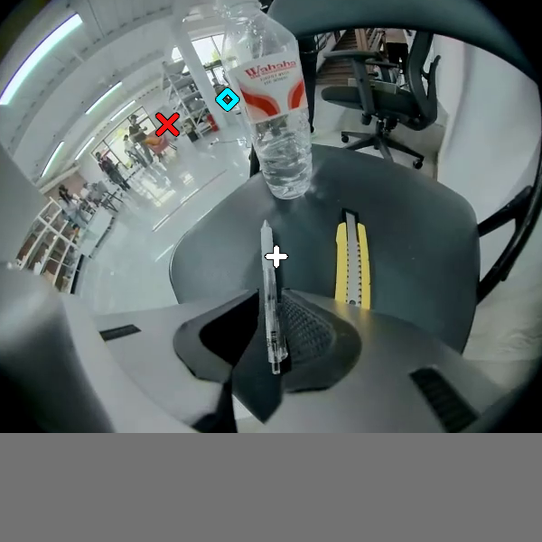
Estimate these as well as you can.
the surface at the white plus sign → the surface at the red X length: 442.6 centimeters.
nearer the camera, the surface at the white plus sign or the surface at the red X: The surface at the white plus sign.
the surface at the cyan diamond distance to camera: 245.6 centimeters.
